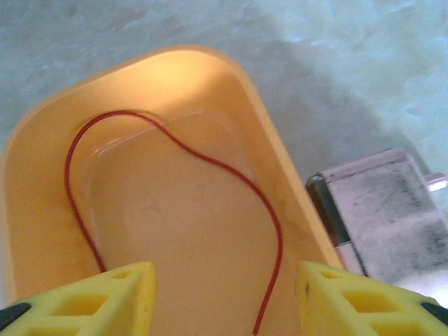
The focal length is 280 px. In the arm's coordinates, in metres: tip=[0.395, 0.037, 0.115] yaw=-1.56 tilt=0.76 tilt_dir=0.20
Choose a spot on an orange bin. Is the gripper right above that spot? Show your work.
Orange bin: pixel (175, 238)
Going straight down, the gripper lands at: (250, 264)
Gap right in the image ≈ -0.055 m
Gap up in the image ≈ 0.019 m
Image right, in the arm's axes = (cos(yaw), sin(yaw)) = (cos(-1.56), sin(-1.56)) = (0.011, -1.000)
Image up, in the arm's axes = (-sin(yaw), cos(yaw)) = (1.000, 0.011)
Move = gap right × image right + gap up × image up = -0.055 × (0.011, -1.000) + 0.019 × (1.000, 0.011) = (0.018, 0.055) m
Target = tip + move = (0.395, 0.037) + (0.018, 0.055) = (0.413, 0.092) m
Length of the move = √(0.018² + 0.055²) = 0.058 m
Lined up (within 0.02 m)? 0.058 ≥ 0.02, so no
